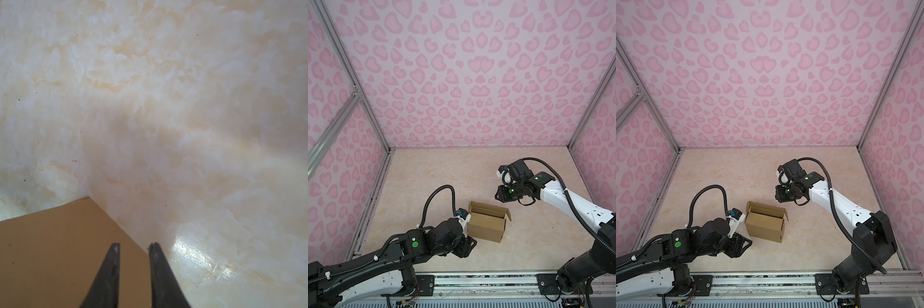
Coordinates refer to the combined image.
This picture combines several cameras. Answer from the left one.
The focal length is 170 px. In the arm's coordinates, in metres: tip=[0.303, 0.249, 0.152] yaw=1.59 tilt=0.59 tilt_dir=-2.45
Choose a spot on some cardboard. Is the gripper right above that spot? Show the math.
Cardboard: at (9, 266)
Going straight down, the gripper lands at: (174, 194)
Gap right in the image ≈ -0.102 m
Gap up in the image ≈ -0.029 m
Image right, in the arm's axes = (cos(yaw), sin(yaw)) = (cos(1.59), sin(1.59)) = (-0.019, 1.000)
Image up, in the arm's axes = (-sin(yaw), cos(yaw)) = (-1.000, -0.019)
Move = gap right * image right + gap up * image up = -0.102 * (-0.019, 1.000) + (-0.029) * (-1.000, -0.019) = (0.031, -0.101) m
Target = tip + move = (0.303, 0.249) + (0.031, -0.101) = (0.334, 0.148) m
Length of the move = sqrt(0.031^2 + (-0.101)^2) = 0.106 m
Lined up (within 0.02 m)? 0.106 >= 0.02, so no
